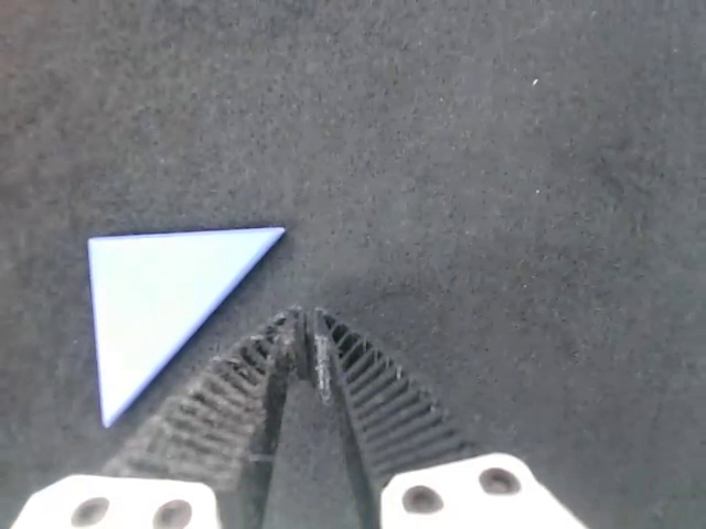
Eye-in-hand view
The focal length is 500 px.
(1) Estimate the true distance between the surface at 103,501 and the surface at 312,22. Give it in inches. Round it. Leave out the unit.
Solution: 5
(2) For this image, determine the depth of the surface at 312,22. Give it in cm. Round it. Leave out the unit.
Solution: 14
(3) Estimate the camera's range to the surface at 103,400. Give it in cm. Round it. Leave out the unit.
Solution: 13
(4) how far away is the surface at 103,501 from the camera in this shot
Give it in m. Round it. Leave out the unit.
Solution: 0.07
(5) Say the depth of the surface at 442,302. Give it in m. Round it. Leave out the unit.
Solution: 0.15
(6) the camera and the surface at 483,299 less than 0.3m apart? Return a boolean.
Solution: true
